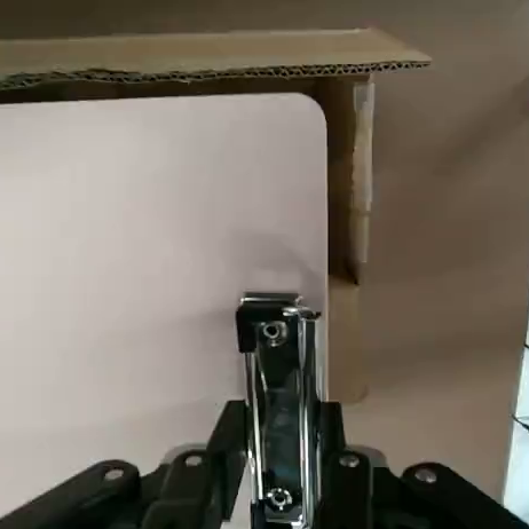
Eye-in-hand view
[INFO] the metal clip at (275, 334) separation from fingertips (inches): 1.3
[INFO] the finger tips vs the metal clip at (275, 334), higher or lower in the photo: lower
